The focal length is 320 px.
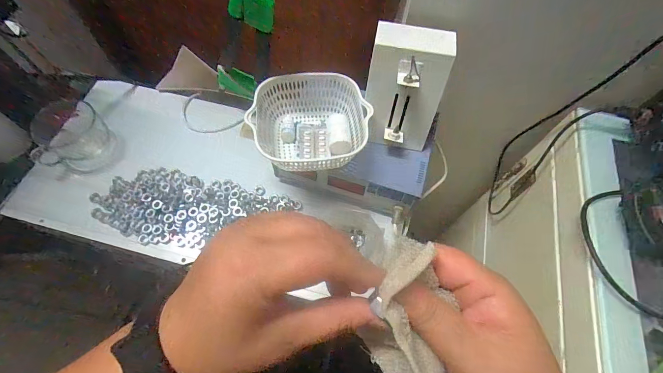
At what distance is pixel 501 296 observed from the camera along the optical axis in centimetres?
17.5

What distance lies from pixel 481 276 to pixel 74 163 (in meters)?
0.762

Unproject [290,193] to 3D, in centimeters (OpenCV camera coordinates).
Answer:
(-7.7, 1.3, 61.2)

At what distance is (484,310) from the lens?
0.174 m

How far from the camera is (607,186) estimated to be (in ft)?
1.464

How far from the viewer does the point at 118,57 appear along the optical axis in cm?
66.3

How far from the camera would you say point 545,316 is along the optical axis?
1.470 ft

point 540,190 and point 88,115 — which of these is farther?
point 88,115

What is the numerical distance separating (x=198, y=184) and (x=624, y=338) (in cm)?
63.9

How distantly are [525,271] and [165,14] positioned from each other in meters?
0.858

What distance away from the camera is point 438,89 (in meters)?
0.482

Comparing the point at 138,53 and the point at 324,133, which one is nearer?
the point at 324,133

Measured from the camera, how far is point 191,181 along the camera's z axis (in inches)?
23.74

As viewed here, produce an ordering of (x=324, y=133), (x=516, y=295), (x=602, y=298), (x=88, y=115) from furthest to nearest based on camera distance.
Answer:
1. (x=88, y=115)
2. (x=324, y=133)
3. (x=602, y=298)
4. (x=516, y=295)

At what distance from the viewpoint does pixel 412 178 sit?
53.3cm

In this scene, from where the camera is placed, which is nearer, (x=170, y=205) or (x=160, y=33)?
(x=170, y=205)

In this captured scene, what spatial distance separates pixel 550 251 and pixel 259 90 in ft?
1.655

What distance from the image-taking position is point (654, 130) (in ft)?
1.470

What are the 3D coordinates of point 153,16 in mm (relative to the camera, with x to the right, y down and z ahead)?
(-375, -356, 681)

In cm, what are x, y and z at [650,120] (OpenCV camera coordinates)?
(44.5, -9.2, 45.2)

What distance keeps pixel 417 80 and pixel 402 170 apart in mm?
150

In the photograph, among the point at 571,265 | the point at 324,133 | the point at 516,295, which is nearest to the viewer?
the point at 516,295

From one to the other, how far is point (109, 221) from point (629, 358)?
30.16 inches
